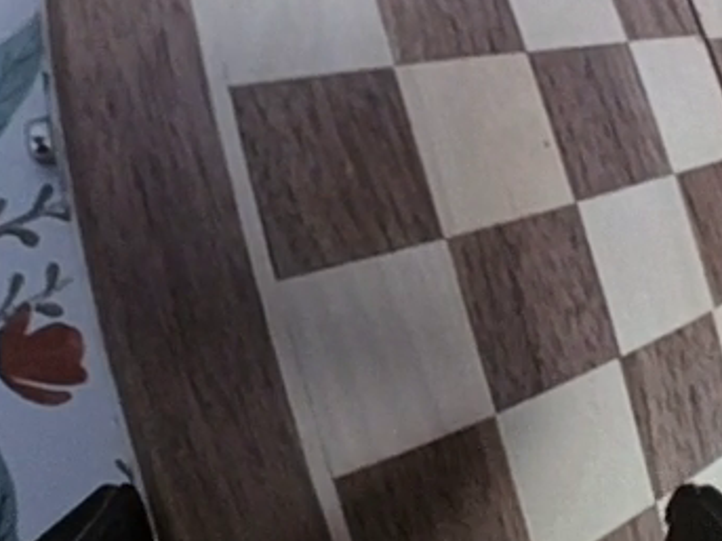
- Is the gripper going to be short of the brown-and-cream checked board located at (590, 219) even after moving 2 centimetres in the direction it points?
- Yes.
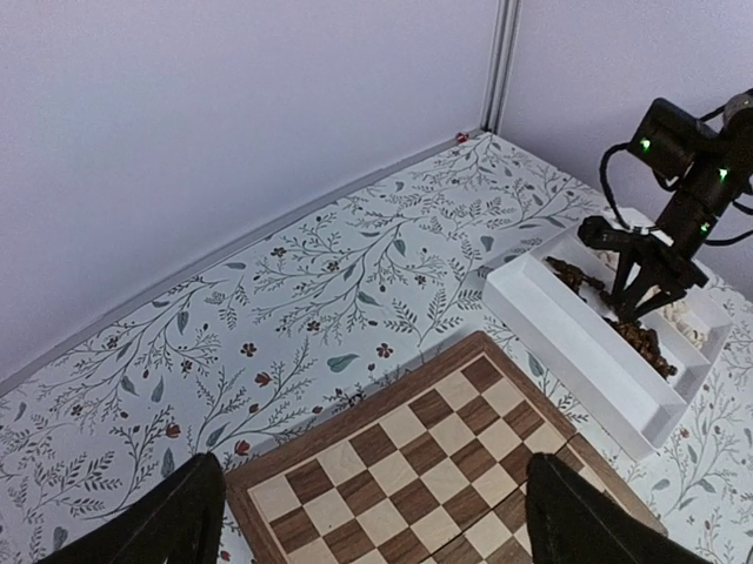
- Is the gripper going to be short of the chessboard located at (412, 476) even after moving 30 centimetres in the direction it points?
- No.
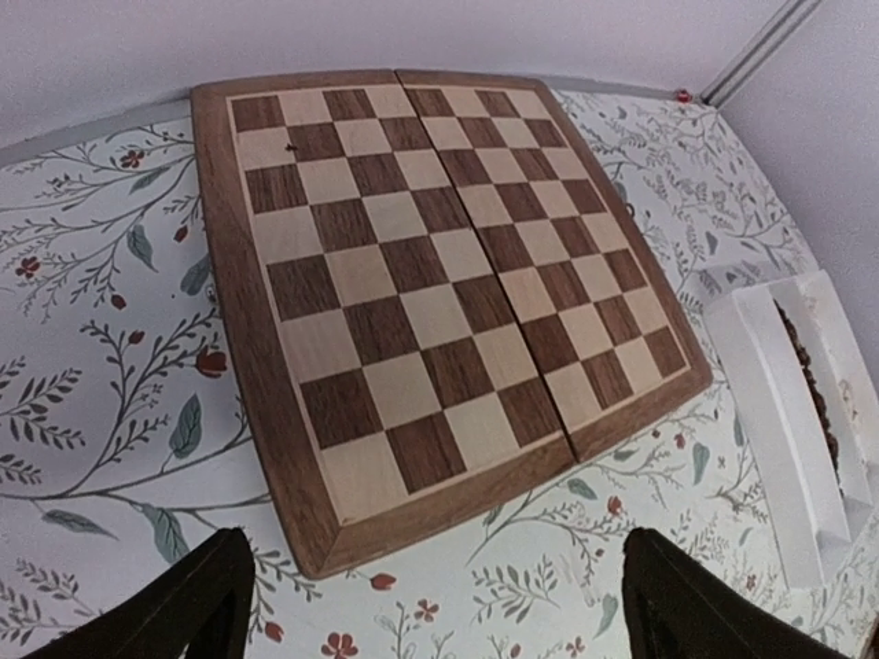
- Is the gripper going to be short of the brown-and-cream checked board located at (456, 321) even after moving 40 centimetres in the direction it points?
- No.
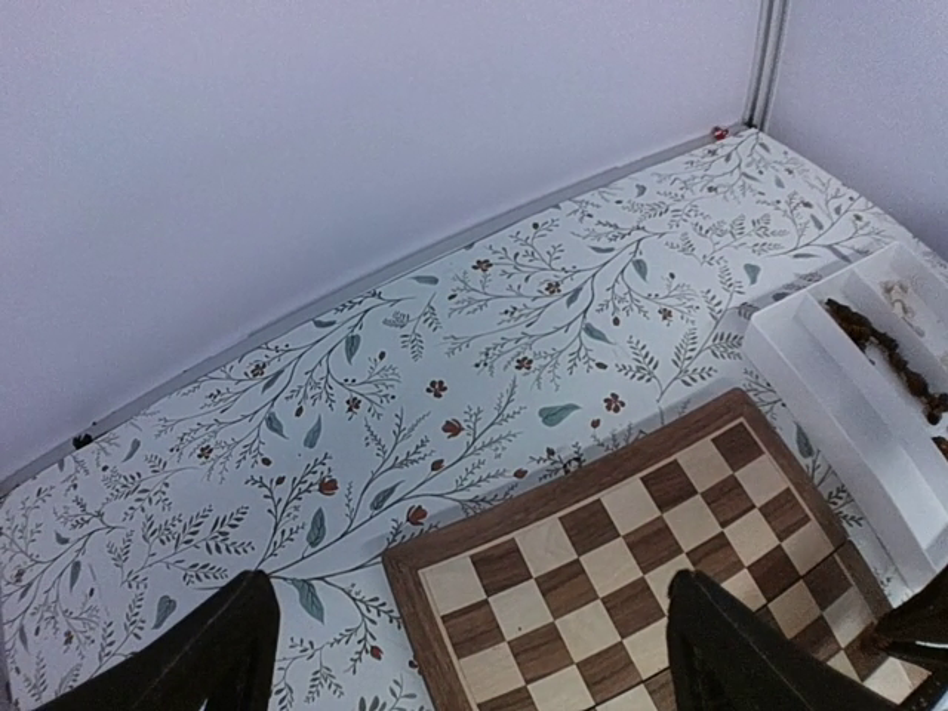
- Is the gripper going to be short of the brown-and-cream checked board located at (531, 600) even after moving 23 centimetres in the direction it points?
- No.
